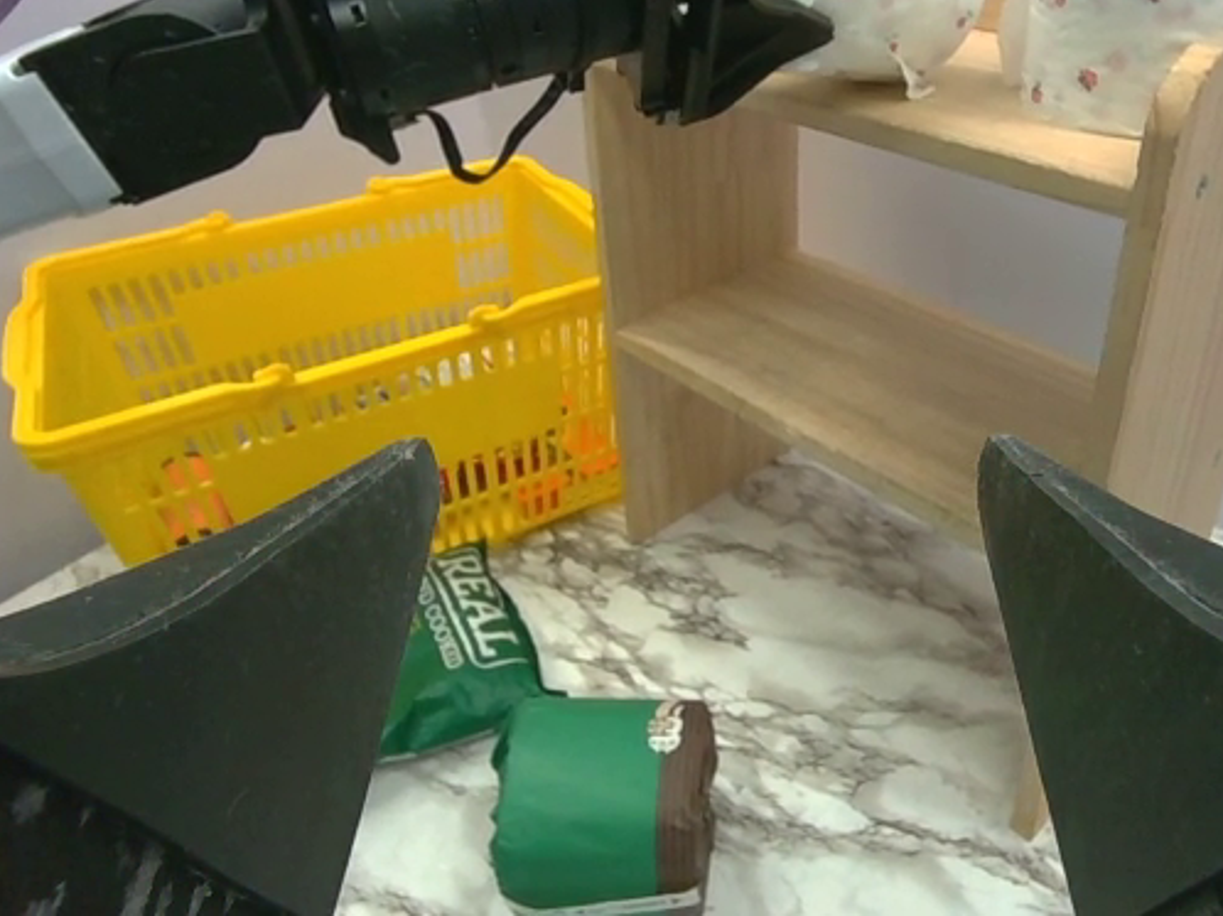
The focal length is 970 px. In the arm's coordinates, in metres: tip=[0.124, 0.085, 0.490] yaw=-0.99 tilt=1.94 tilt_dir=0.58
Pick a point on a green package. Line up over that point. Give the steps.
Green package: pixel (605, 779)
Spot straight below the gripper: below the picture
Gap right in the picture ≈ -0.075 m
Gap up in the picture ≈ 0.221 m
Picture right, in the arm's axes = (cos(yaw), sin(yaw)) = (cos(-0.99), sin(-0.99)) = (0.549, -0.836)
Picture up, in the arm's axes = (-sin(yaw), cos(yaw)) = (0.836, 0.549)
Move = gap right × picture right + gap up × picture up = -0.075 × (0.549, -0.836) + 0.221 × (0.836, 0.549) = (0.144, 0.184) m
Target = tip + move = (0.124, 0.085) + (0.144, 0.184) = (0.268, 0.269) m
Distance to move = √(0.144² + 0.184²) = 0.234 m
Lined up before moving (within 0.02 m)? 0.234 ≥ 0.02, so no
